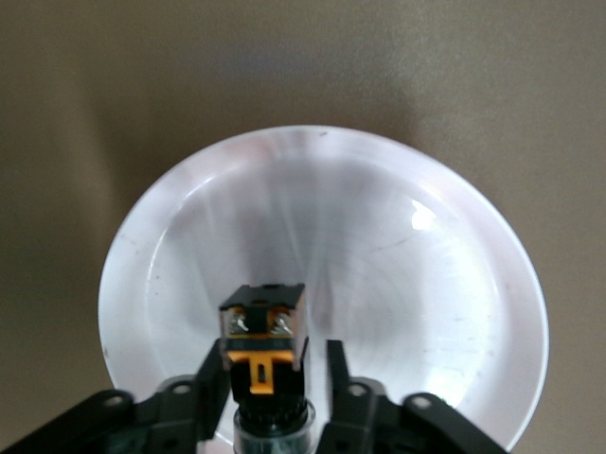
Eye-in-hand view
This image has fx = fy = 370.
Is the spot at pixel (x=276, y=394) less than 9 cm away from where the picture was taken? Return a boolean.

false

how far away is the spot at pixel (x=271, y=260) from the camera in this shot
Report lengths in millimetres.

162 mm

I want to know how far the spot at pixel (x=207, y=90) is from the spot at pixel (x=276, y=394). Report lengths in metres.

0.122 m

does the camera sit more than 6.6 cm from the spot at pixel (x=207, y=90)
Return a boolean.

true

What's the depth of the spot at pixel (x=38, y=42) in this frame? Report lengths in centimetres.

15.2 cm

